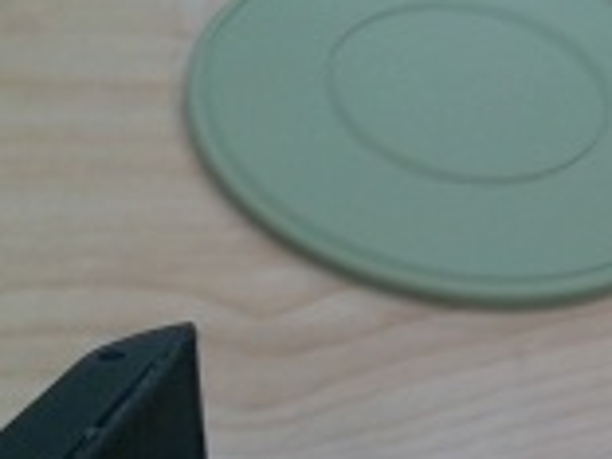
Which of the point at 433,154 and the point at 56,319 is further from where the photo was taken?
the point at 433,154

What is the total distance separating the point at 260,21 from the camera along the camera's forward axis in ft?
0.891

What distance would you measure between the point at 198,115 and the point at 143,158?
1.9 cm

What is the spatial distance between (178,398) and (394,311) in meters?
0.115

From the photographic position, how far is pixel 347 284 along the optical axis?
0.206 meters

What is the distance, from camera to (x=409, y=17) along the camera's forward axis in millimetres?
275

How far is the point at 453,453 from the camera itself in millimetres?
174

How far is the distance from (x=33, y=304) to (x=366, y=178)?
85 millimetres

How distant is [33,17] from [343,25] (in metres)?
0.091

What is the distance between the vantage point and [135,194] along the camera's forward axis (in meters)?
0.226

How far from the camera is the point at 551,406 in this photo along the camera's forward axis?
0.181 metres

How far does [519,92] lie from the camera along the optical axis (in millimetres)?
250

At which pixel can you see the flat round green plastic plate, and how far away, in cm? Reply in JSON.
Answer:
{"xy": [460, 115], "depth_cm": 24.2}

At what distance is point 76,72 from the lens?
260mm

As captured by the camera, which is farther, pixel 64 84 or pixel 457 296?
pixel 64 84

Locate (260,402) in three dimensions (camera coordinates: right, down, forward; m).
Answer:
(-0.009, 0.037, 0.183)

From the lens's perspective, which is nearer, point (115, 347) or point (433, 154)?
point (115, 347)

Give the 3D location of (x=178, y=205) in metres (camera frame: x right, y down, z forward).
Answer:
(-0.031, -0.005, 0.223)
